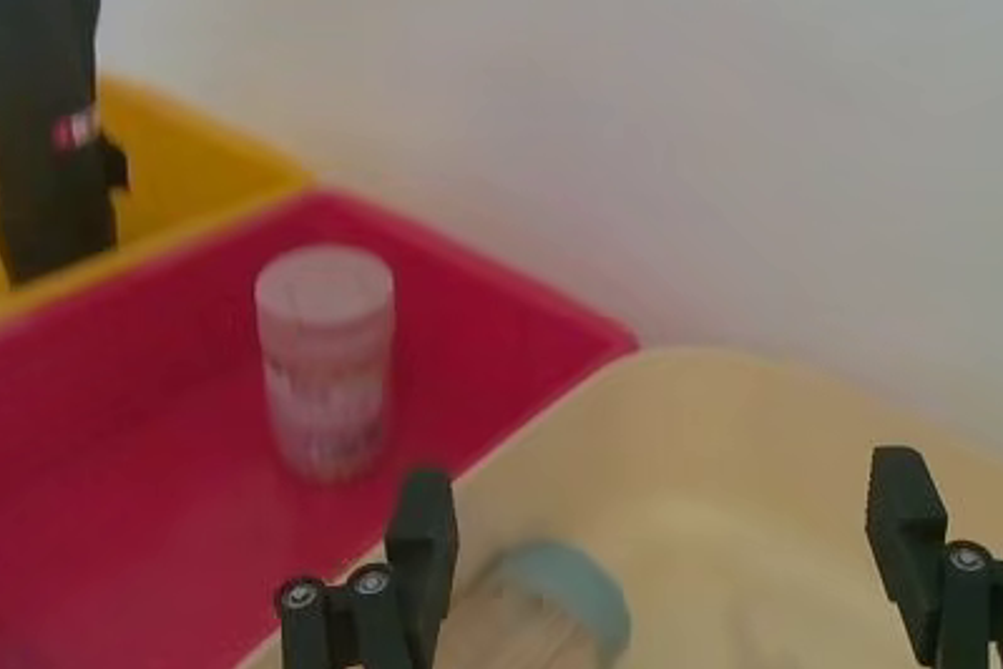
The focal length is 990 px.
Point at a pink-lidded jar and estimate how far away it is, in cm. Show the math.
Position in the image: (325, 300)
Endpoints: (324, 245), (324, 481)
Size in the image = 481 - 245 = 236 px
Real size: about 9.0 cm
Distance = focal length * real size / size in the image = 990 * 9.0 / 236 = 37.8 cm
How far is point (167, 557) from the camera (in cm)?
34.5
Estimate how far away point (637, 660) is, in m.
0.340
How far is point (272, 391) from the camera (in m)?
0.365
